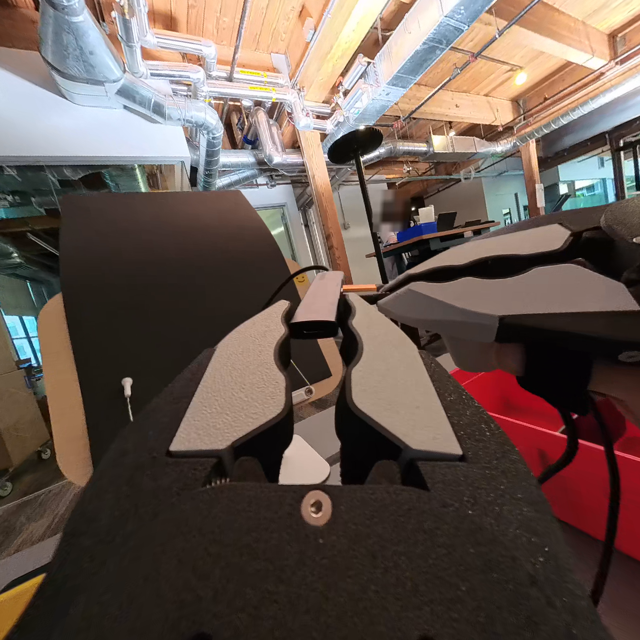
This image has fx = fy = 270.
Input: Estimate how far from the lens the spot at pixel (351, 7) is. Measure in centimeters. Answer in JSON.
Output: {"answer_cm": 198.8}
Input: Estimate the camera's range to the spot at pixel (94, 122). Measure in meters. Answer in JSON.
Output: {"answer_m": 2.127}
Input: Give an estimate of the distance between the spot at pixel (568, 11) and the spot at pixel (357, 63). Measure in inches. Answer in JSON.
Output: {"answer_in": 121.0}
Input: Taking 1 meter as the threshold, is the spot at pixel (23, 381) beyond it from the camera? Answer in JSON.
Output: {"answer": true}
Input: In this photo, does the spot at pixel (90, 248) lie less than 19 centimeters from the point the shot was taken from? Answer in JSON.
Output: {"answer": false}
